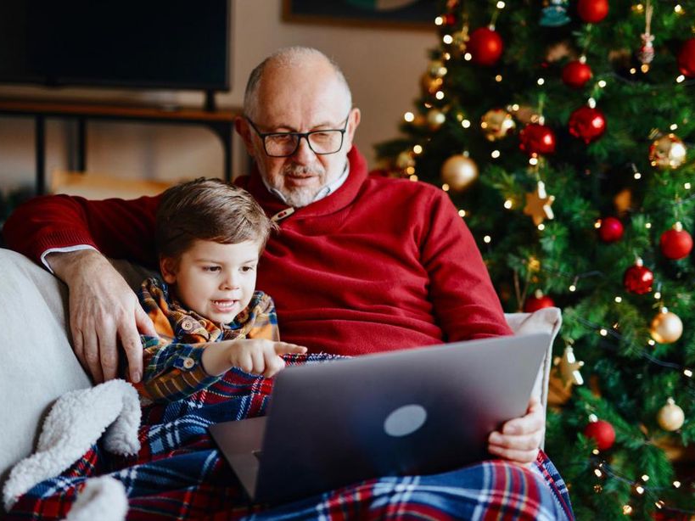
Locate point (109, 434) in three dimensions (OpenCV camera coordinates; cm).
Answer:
(-38, 28, 129)

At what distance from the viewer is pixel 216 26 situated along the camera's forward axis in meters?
3.38

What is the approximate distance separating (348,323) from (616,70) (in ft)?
3.75

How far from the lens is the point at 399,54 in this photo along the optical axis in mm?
3892

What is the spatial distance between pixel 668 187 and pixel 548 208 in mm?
309

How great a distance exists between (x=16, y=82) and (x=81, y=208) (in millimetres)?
1977

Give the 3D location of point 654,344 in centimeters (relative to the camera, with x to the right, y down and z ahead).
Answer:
(82, 22, 213)

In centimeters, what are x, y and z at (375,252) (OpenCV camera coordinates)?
(6, -2, 172)

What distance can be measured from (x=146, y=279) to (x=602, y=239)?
1165 mm

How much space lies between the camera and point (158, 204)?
1716mm

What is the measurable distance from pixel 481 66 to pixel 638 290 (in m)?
0.77

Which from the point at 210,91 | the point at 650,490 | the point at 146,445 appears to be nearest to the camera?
the point at 146,445

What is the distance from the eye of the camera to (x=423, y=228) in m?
1.75

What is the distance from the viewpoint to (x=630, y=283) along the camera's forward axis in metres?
2.02

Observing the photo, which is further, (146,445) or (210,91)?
(210,91)

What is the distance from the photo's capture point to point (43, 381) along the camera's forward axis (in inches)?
49.6

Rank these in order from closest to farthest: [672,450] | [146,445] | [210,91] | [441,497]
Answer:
1. [441,497]
2. [146,445]
3. [672,450]
4. [210,91]

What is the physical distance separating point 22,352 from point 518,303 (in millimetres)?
1346

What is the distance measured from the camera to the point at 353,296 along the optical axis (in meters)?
1.66

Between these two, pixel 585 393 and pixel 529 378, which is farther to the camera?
pixel 585 393

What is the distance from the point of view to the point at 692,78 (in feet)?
6.76

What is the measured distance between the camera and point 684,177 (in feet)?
6.70

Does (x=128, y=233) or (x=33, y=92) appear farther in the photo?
(x=33, y=92)
